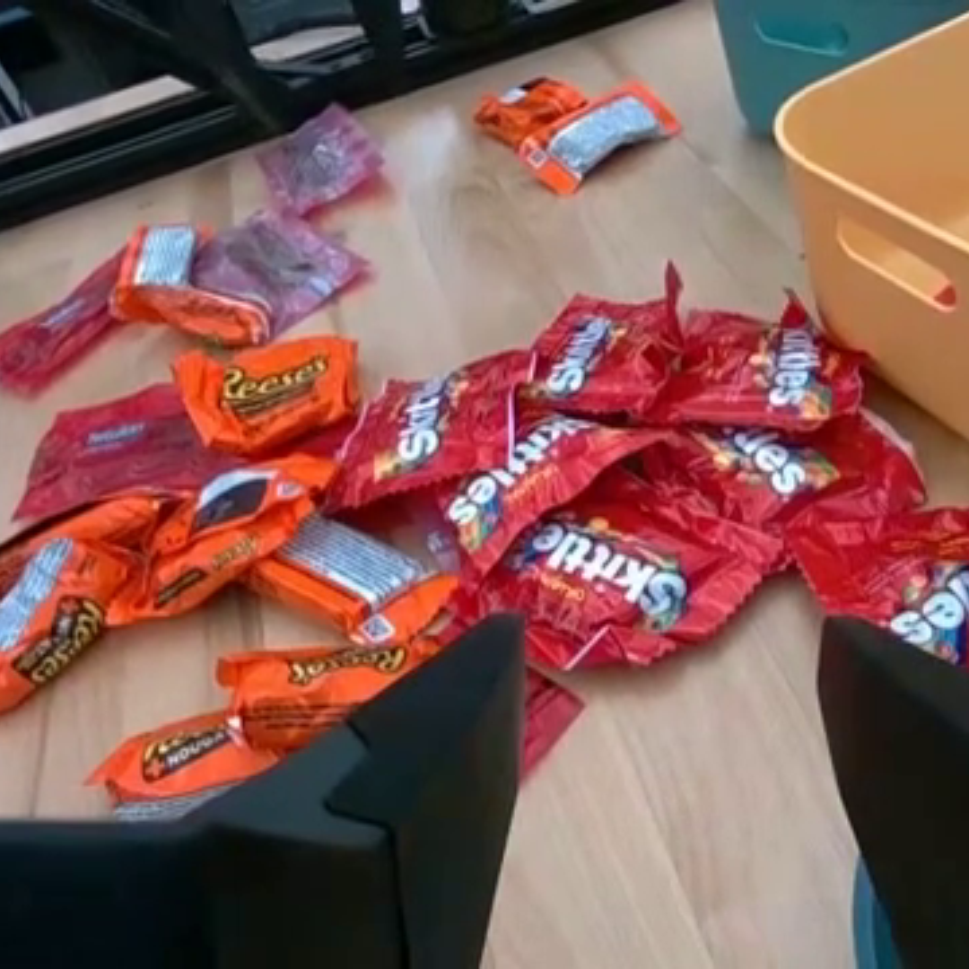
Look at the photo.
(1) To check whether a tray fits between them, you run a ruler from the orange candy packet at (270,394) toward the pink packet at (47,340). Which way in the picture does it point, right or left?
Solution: Left.
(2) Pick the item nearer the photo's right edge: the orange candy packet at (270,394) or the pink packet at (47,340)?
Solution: The orange candy packet.
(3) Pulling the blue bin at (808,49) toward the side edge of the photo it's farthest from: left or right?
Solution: Left.
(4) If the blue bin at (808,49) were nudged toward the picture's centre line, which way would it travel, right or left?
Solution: Left.
